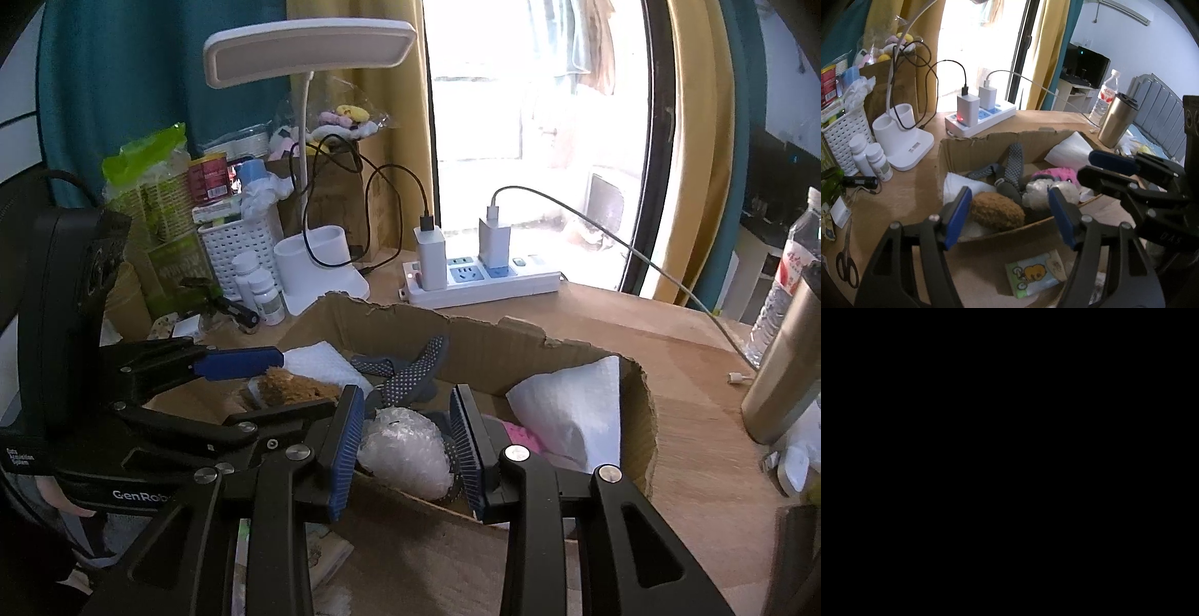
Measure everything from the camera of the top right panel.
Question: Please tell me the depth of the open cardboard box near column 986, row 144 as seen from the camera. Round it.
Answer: Roughly 20 centimeters from the viewpoint.

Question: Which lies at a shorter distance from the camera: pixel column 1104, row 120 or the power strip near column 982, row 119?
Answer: The power strip near column 982, row 119, it seems.

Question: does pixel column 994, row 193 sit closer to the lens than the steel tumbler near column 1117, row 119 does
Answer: Yes.

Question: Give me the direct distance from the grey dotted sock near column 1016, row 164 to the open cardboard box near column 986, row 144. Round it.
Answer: Around 5 centimeters, point to point.

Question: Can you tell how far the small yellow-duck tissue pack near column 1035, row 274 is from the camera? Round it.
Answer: 11 centimeters from the camera.

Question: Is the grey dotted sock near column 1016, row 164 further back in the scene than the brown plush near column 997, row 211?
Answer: Yes.

